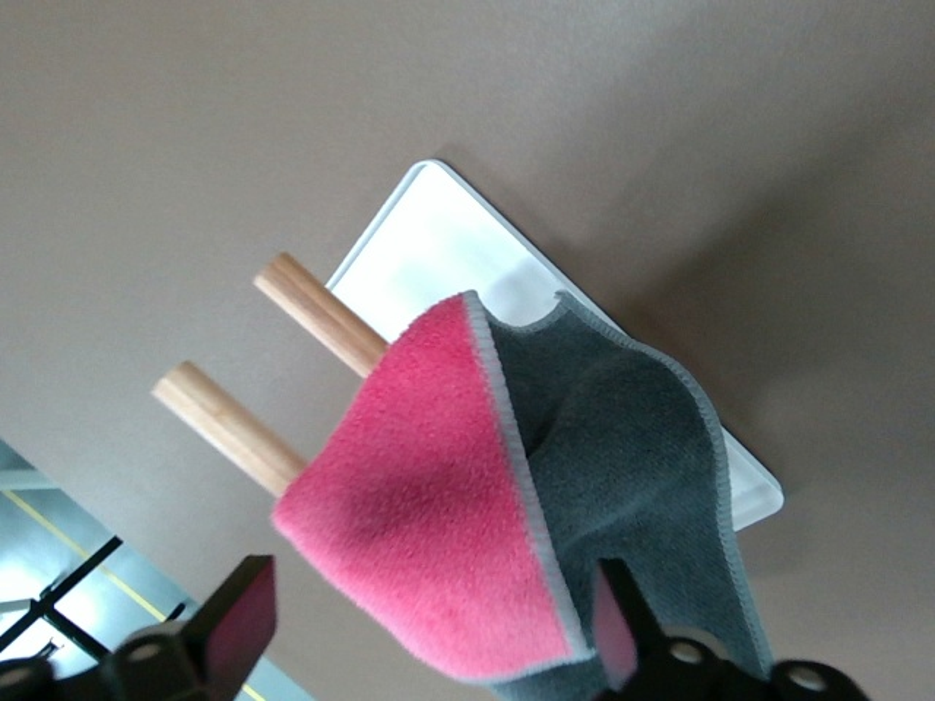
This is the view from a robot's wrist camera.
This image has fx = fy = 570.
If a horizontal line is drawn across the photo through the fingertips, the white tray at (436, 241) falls above it.
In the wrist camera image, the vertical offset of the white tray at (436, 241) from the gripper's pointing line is 10.8 centimetres up.
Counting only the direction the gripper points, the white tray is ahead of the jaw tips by 11.7 centimetres.
